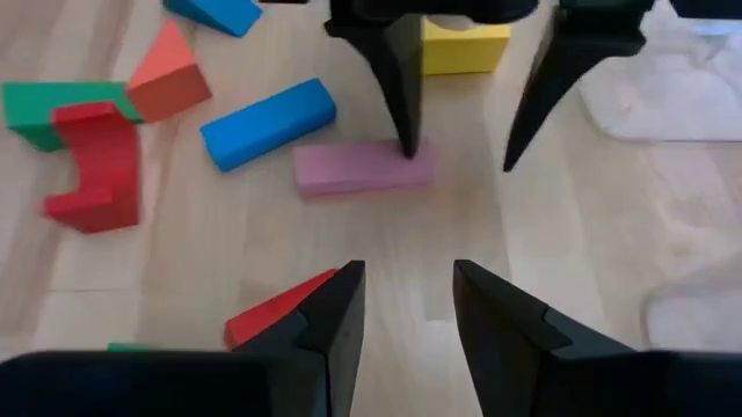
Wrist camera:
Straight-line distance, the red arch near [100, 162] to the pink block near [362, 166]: 139mm.
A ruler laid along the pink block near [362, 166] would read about 76mm.
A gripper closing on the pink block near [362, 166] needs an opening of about 28mm.
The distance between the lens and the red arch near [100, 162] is 197mm.
